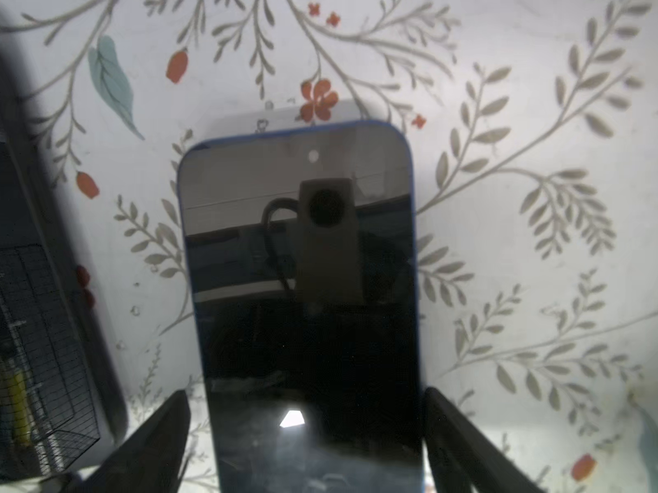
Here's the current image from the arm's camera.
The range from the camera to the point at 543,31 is 9 centimeters.
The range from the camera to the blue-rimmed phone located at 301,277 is 8 centimeters.
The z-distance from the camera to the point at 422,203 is 9 centimeters.
